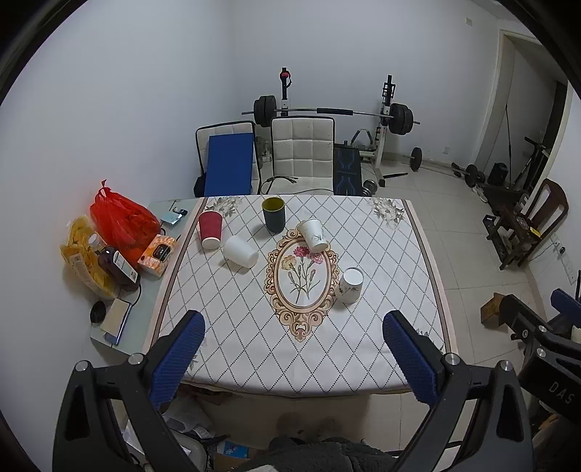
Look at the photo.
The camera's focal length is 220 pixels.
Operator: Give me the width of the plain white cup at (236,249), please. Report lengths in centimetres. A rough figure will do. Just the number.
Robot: 7
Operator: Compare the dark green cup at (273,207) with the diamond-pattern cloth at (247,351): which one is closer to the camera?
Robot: diamond-pattern cloth
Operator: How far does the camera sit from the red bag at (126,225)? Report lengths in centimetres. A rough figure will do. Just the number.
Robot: 64
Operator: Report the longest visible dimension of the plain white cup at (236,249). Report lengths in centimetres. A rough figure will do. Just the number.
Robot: 11
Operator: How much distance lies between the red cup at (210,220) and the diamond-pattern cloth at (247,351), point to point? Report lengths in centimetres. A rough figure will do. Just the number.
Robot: 45
